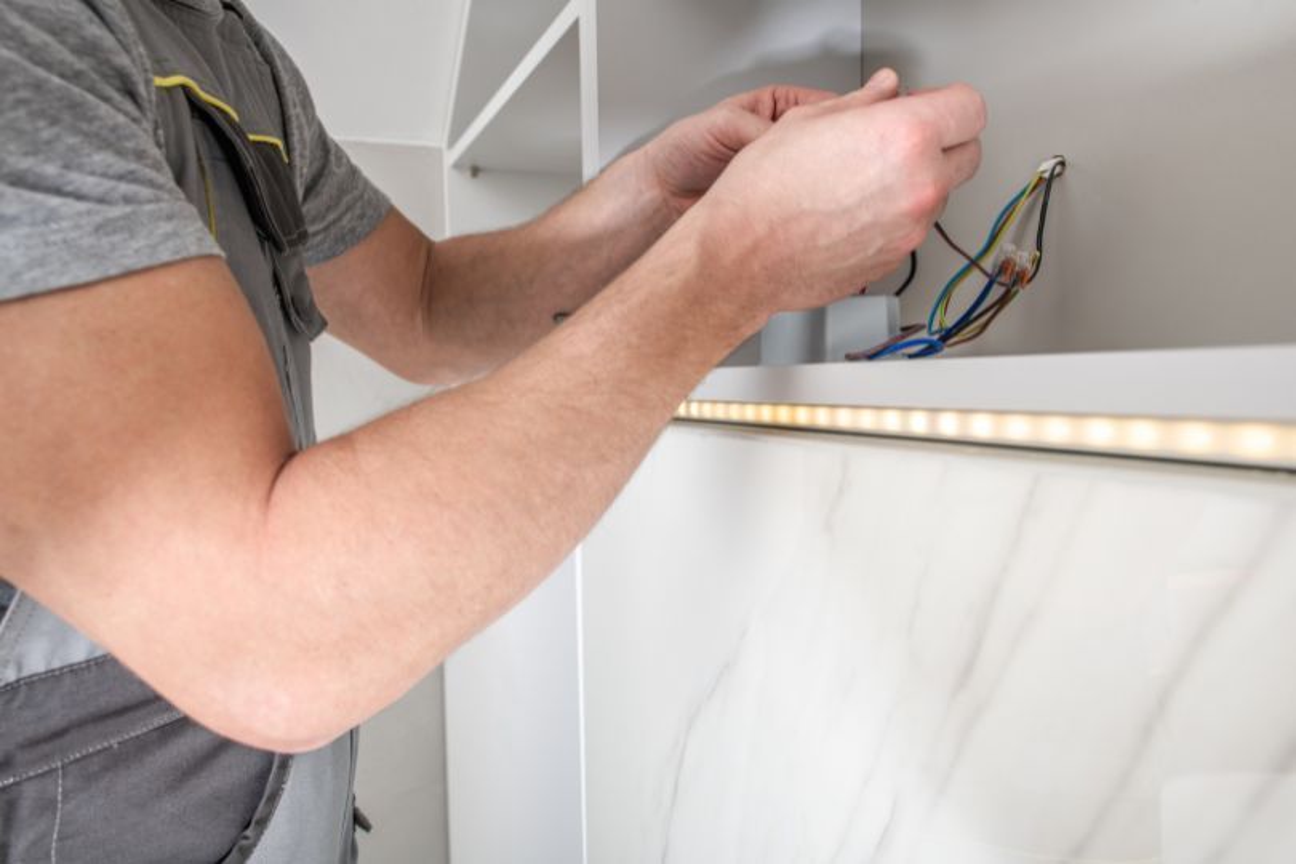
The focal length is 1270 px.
In camera coordinates, the black wire @ <1045, 215> has a depth of 37 inches.
The warm glowing light @ <1031, 429> has a depth from the camera of 25 inches.
The camera's distance to the spot at pixel <1093, 412> comes out to 23 inches.
The black wire @ <1045, 215> lies at a distance from the warm glowing light @ <1031, 429> of about 15 inches.
Looking through the camera, the spot at pixel <839, 212> is about 28 inches away.
The distance separating the spot at pixel <620, 391> and the spot at pixel <839, 212> is roughly 6 inches.
